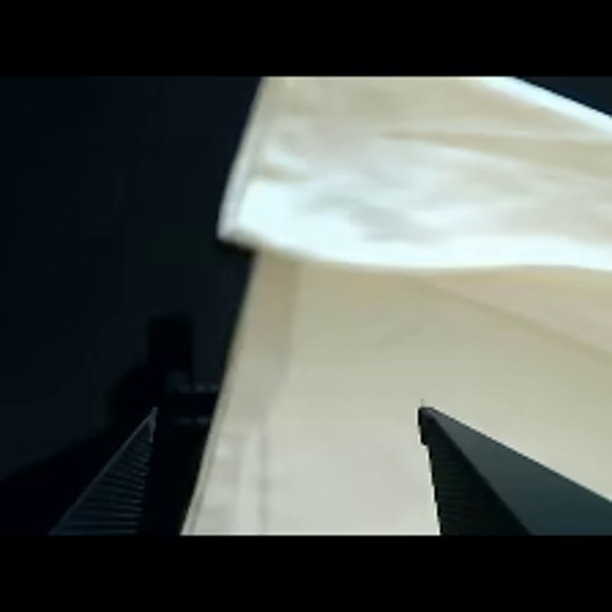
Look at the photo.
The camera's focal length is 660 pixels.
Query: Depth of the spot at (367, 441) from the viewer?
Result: 35.1cm.
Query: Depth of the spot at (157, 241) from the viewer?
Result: 34.0cm.
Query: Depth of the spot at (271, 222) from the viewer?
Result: 34.9cm.
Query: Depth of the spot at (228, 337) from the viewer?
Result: 34.3cm.
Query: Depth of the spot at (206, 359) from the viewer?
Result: 34.1cm.
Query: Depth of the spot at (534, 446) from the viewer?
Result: 36.4cm.
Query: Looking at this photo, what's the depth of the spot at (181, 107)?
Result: 34.8cm.
